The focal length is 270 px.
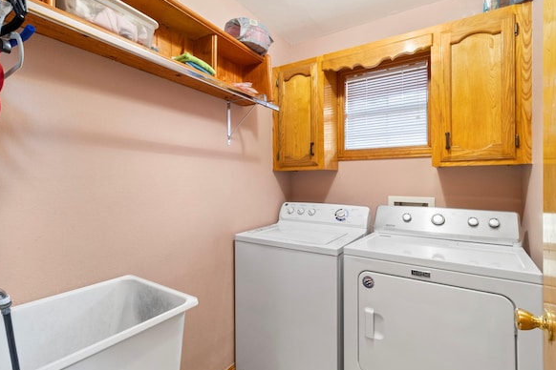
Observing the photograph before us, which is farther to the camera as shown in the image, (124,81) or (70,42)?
(124,81)

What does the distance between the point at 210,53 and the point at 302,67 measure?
898 mm

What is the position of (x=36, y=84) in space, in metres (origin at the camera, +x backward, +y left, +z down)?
(-0.97, 0.89, -0.37)

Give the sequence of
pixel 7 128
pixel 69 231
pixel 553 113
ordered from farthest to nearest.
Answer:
pixel 69 231 → pixel 7 128 → pixel 553 113

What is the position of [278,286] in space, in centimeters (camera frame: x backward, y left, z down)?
(-166, 0, 62)

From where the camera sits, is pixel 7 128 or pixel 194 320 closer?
pixel 7 128

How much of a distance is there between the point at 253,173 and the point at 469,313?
1.49 meters

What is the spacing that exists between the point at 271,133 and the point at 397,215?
116 centimetres

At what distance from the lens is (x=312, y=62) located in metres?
2.13

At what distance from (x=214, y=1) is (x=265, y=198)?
1416mm

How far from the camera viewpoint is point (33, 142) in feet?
3.18

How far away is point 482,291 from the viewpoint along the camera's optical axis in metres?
1.18

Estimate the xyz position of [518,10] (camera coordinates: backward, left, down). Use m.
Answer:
(-1.52, -1.29, -0.94)

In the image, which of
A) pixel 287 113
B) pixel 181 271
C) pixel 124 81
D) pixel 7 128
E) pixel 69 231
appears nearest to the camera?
pixel 7 128

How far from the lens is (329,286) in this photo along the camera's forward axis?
1.50 metres

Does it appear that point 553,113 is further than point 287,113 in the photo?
No

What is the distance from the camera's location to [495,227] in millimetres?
1577

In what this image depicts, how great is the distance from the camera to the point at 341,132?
2.37m

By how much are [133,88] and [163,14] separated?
1.31 ft

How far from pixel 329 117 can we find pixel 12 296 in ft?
6.92

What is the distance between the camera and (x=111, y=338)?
737 millimetres

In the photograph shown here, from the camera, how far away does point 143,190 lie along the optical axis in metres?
1.34

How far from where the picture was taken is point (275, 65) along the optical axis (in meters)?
2.38
